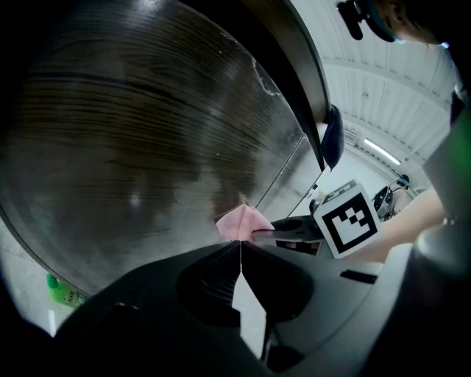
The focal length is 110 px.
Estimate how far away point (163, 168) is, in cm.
7.6
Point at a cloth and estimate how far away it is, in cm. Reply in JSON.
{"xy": [242, 222], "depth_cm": 20.7}
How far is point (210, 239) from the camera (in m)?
0.201
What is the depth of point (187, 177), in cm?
9.4
